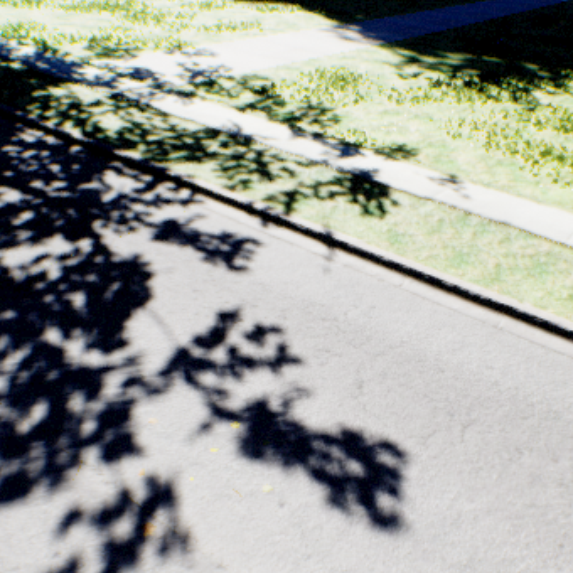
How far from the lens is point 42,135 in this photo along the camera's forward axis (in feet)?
36.6

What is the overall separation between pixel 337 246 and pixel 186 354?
2.92 meters

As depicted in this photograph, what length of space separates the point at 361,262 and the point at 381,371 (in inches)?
89.6

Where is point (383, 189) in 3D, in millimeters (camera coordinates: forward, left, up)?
(9105, -1642, 1536)

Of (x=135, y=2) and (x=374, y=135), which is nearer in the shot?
(x=374, y=135)

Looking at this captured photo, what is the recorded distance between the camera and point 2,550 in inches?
150

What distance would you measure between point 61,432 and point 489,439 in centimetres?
372

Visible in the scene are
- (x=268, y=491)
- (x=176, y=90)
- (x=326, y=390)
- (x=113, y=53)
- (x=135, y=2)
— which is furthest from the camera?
(x=135, y=2)

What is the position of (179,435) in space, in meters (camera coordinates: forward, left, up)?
(4.69, 0.90, -1.30)

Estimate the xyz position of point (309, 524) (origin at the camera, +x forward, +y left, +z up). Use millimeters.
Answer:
(3850, -169, -1797)

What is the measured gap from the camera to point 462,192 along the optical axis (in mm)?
9087

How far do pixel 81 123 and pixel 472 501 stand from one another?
10154 mm

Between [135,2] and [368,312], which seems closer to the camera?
[368,312]

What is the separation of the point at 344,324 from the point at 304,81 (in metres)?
10.8

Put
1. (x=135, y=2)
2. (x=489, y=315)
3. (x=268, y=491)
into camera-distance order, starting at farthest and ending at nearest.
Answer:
(x=135, y=2), (x=489, y=315), (x=268, y=491)

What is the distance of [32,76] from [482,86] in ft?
37.1

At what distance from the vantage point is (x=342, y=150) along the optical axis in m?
10.7

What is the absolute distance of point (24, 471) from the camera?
14.5ft

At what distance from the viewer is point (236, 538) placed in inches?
149

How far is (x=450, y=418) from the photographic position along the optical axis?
4.76 m

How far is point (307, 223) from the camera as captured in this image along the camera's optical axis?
26.3ft

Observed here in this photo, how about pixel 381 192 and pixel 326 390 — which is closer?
pixel 326 390

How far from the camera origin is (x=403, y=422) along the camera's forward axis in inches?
186
